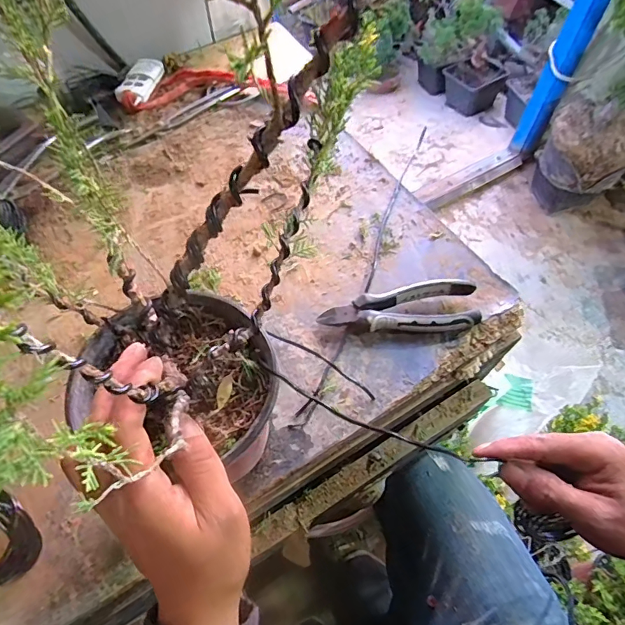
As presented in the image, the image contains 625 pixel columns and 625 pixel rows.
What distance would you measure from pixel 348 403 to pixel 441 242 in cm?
21.1

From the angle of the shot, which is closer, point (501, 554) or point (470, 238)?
point (501, 554)

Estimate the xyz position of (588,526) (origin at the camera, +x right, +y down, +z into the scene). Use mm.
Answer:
(182, 141, 277)

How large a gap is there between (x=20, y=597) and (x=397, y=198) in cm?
51.6

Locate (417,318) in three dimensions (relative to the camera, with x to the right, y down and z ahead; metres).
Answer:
(0.099, 0.008, 0.420)

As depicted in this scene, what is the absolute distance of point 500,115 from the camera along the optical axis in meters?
1.66

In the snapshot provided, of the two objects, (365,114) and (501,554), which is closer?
(501,554)

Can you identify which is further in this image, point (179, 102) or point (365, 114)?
point (365, 114)

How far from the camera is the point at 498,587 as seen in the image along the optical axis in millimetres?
471

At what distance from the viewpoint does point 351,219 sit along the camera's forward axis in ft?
1.68

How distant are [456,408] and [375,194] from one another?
10.14 inches

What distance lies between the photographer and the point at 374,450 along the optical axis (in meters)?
0.44

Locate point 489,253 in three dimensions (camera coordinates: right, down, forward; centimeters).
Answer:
(51.1, -16.3, 131.2)

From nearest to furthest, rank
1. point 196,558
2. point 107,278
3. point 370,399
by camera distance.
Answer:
point 196,558
point 370,399
point 107,278

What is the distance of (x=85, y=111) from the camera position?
594mm

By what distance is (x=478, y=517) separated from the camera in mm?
519

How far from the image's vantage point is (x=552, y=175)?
1.26m

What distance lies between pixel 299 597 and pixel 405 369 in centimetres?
66.7

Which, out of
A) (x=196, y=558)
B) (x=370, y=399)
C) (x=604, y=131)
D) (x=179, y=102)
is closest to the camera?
(x=196, y=558)

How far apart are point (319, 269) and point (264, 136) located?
0.27m

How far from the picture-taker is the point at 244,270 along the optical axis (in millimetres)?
476

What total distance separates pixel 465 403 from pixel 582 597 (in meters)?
0.46

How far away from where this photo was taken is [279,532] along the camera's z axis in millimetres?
400
